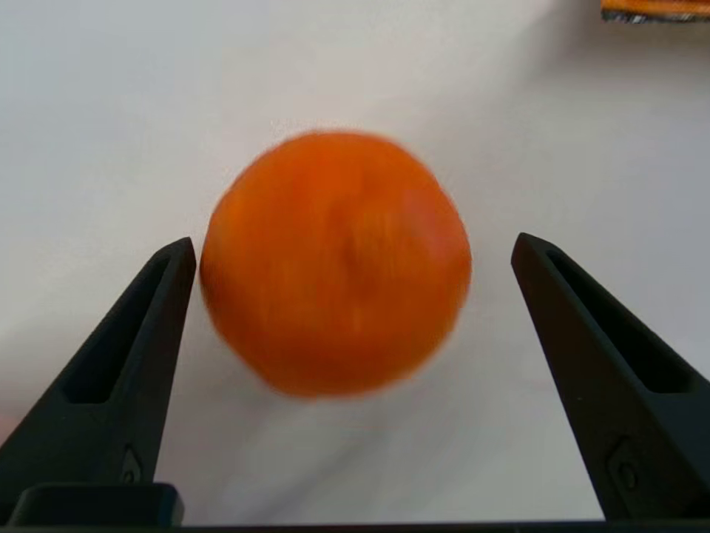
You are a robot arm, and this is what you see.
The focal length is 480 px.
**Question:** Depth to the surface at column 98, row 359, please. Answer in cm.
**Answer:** The camera is 8.0 centimetres from the surface at column 98, row 359.

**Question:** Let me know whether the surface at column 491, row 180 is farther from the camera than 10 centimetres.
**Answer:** Yep

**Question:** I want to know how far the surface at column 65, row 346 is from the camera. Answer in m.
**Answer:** I'd say 0.167 metres.

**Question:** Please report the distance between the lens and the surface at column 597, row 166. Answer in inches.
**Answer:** Depth: 7.6 inches.

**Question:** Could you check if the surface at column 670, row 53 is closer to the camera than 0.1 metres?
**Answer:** Nope

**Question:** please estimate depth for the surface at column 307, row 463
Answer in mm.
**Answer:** Roughly 184 millimetres.

